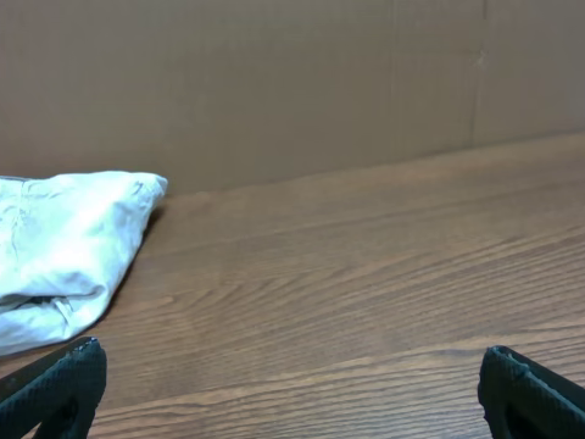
Depth reading at the spot at pixel (382, 34) in centimeters?
54.5 centimeters
Measure the spot at pixel (561, 139) to the spot at pixel (360, 226), straight line. Report lengths in centimeters.
41.4 centimeters
camera to the spot at pixel (406, 183) distance pls
Report lengths in centimeters.
56.4 centimeters
What's the distance between the spot at pixel (449, 146) and the spot at pixel (406, 183) in centimeters?
14.3 centimeters
How far off is the spot at pixel (94, 206) from the spot at pixel (382, 34) in centimeters?
43.3 centimeters
